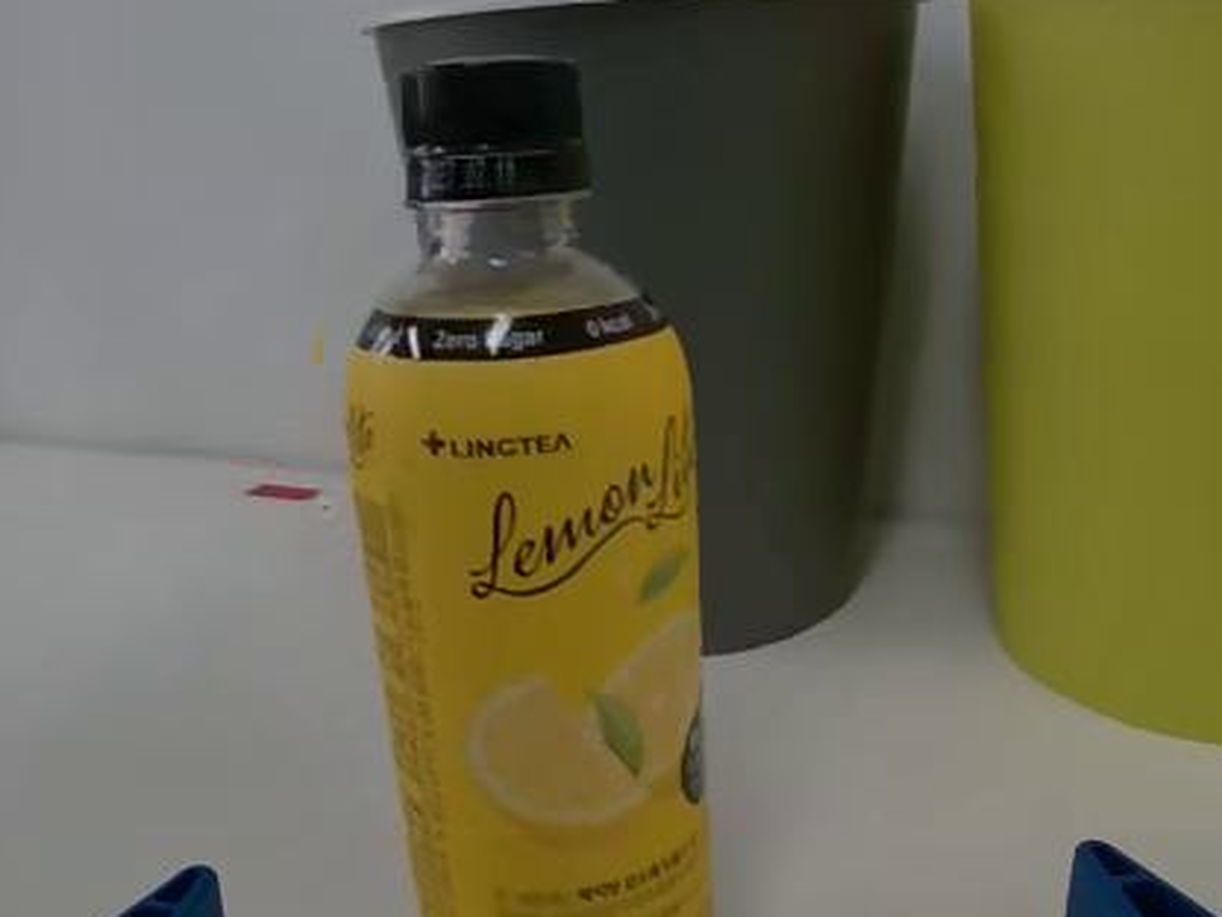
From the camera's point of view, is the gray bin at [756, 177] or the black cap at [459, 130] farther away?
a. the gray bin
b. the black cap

a

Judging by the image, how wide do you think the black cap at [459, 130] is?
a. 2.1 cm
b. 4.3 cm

a

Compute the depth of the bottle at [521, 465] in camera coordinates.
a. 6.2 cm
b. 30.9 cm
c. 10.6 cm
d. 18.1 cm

d

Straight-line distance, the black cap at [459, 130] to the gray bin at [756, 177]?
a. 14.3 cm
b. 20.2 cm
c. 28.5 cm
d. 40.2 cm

b

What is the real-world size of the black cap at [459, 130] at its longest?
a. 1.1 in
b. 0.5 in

a

